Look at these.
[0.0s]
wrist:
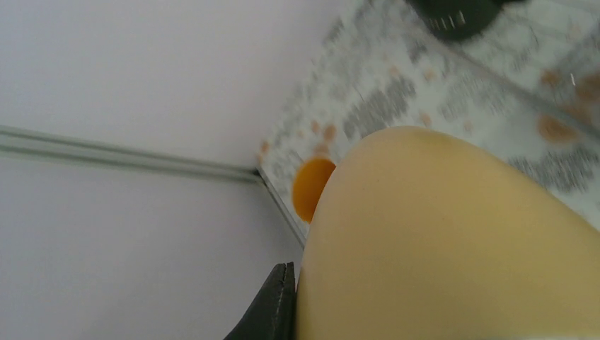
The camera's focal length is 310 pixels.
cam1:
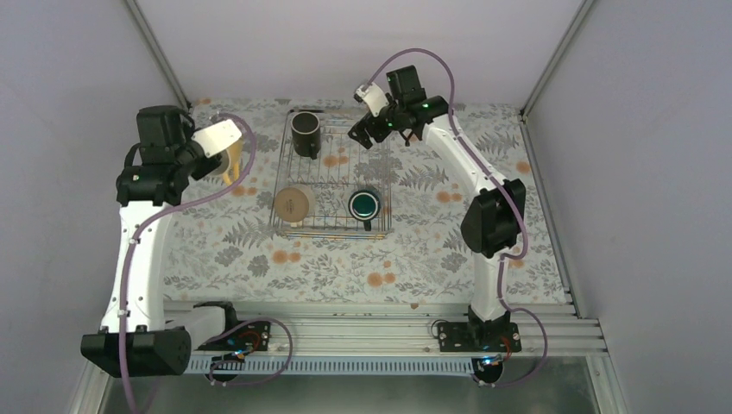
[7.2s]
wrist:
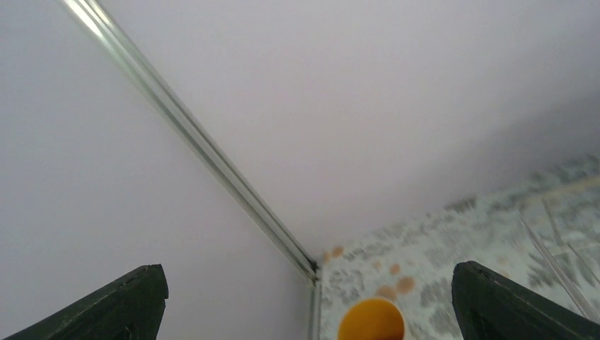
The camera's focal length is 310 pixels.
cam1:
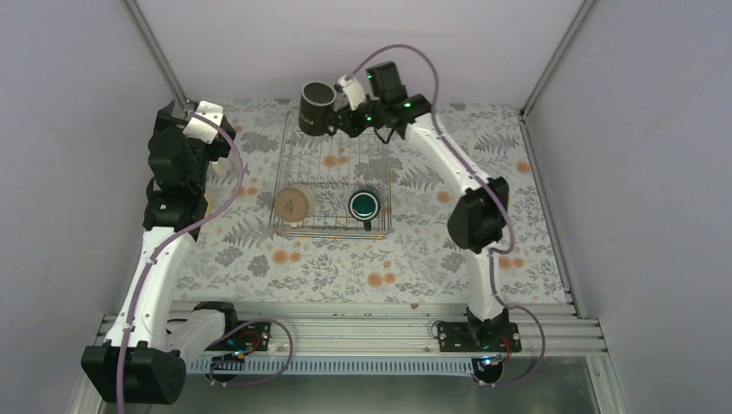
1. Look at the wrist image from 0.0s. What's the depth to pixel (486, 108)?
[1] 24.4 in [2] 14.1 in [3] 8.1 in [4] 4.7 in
[2]
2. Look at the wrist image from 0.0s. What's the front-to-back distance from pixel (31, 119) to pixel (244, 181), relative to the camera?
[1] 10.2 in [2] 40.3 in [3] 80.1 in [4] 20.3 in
[1]
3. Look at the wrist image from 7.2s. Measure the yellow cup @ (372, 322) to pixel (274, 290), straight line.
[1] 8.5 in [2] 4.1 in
[1]
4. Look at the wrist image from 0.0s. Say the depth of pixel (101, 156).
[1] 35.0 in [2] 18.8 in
[2]
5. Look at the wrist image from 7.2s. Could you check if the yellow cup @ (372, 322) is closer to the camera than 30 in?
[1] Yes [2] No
[1]
